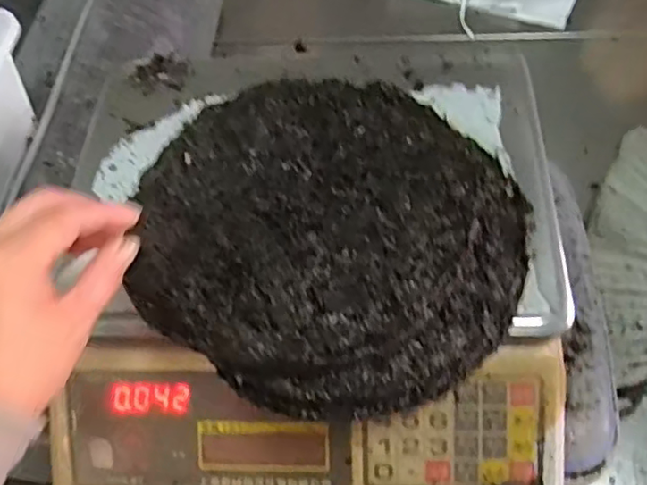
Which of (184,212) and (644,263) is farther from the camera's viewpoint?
(644,263)

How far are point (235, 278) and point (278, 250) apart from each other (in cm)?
2.8

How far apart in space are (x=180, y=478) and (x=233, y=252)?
0.162 metres

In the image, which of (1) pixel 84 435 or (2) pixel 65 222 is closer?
(2) pixel 65 222

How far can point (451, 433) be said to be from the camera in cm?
37.3

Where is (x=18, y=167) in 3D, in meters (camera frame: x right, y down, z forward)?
(-0.283, -0.070, 0.569)

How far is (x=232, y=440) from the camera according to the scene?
1.280 feet

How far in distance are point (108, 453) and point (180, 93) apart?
0.865ft

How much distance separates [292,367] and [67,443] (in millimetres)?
191

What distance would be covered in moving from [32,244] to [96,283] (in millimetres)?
33

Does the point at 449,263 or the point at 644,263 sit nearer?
the point at 449,263

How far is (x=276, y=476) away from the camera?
38.8 cm

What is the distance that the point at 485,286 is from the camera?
325 mm

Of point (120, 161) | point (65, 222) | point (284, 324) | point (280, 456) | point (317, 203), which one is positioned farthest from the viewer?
point (120, 161)

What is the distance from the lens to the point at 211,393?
1.282 ft

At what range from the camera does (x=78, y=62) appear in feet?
2.117

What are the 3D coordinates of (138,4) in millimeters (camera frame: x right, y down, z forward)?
(-221, -286, 732)

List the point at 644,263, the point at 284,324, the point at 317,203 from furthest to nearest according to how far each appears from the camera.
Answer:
the point at 644,263
the point at 317,203
the point at 284,324

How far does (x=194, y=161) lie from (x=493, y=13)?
2.253 ft

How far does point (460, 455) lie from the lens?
37.4cm

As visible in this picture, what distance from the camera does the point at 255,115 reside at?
0.397m

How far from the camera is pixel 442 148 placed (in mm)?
358

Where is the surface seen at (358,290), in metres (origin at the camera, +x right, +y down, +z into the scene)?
(0.018, 0.025, 0.316)
